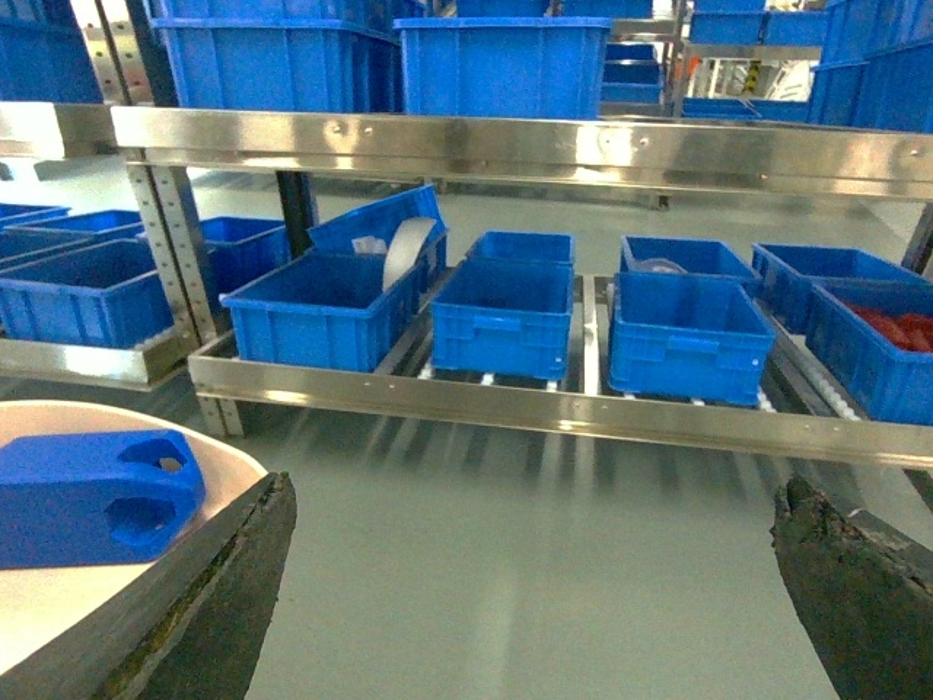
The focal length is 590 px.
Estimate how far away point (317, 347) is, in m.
1.290
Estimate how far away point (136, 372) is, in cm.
136.6
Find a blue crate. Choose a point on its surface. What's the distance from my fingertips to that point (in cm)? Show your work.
Where the fingertips would meet: at (527, 495), depth ≈ 10.1 cm
Blue crate: at (688, 336), depth ≈ 120.7 cm
Forward = object depth - fingertip depth = 120.7 - 10.1 = 110.6 cm
Right of the fingertips ≈ 43.3 cm
Down from the fingertips ≈ -7.9 cm
Total distance = √(forward² + right² + down²) = √(110.6² + 43.3² + (-7.9)²) = 119.0 cm
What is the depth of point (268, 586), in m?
0.097
